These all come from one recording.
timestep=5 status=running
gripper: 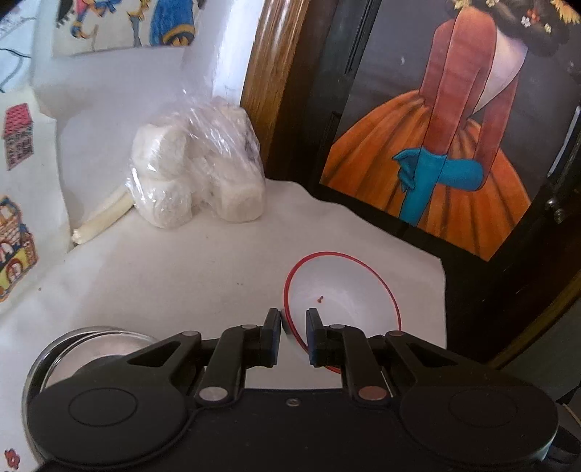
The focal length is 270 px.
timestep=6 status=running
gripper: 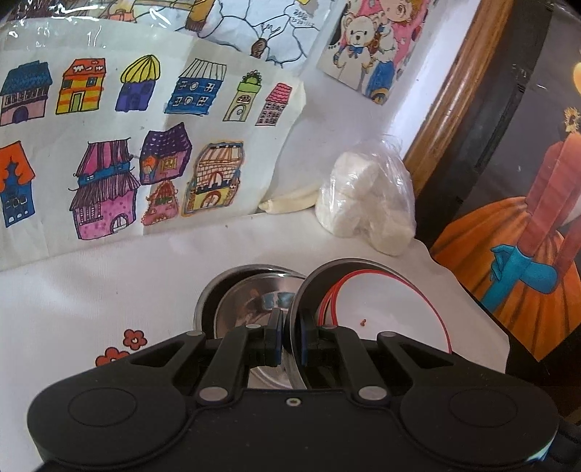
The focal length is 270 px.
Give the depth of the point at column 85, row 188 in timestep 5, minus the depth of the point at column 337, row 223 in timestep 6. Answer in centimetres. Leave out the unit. -18.5
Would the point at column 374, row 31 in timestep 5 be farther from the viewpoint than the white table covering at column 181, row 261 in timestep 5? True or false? true
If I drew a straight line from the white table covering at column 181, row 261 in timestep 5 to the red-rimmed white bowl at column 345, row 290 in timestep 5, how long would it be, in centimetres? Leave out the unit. 21.1
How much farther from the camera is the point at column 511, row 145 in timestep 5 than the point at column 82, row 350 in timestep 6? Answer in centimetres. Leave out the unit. 33.0
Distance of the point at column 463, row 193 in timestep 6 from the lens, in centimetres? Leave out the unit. 68.2
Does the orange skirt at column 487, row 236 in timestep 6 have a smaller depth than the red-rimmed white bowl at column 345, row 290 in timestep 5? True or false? false
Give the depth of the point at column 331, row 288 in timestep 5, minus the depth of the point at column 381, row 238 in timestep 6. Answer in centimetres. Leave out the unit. -27.4
